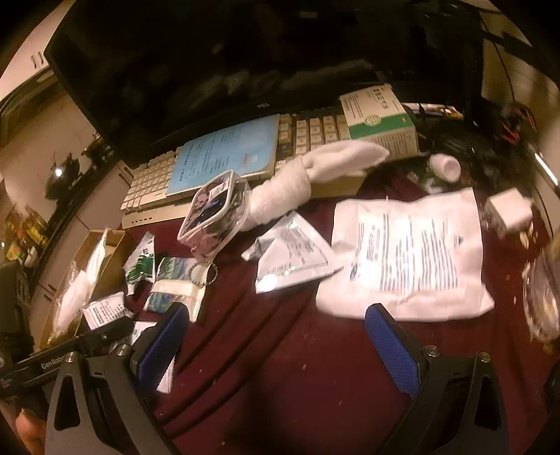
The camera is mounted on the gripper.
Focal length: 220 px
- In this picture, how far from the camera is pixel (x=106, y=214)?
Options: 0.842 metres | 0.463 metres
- 0.842 metres
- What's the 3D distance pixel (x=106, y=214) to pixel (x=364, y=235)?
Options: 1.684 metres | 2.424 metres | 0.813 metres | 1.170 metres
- 1.170 metres
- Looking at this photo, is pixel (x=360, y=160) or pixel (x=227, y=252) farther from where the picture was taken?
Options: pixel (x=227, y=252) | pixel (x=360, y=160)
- pixel (x=227, y=252)
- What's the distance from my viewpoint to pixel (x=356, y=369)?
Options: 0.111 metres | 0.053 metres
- 0.111 metres
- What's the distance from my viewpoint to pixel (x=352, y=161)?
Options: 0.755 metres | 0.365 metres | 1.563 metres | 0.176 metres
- 0.176 metres
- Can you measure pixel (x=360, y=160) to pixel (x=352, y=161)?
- 0.007 metres.
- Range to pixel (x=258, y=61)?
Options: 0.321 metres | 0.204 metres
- 0.204 metres
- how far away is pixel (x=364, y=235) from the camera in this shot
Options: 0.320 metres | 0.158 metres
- 0.158 metres
